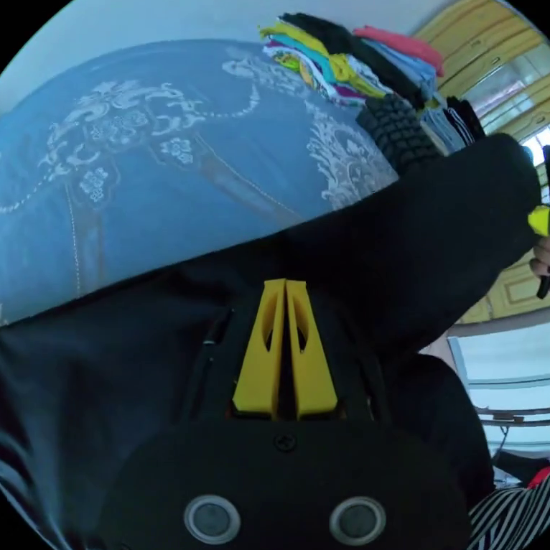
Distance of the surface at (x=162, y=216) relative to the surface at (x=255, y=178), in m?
0.167 metres
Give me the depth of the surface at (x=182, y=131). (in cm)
31.3 centimetres
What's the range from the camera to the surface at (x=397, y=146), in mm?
506 millimetres
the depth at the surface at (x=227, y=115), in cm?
36.5 centimetres
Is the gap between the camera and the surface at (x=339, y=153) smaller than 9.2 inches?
No
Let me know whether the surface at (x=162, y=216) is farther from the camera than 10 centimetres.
Yes
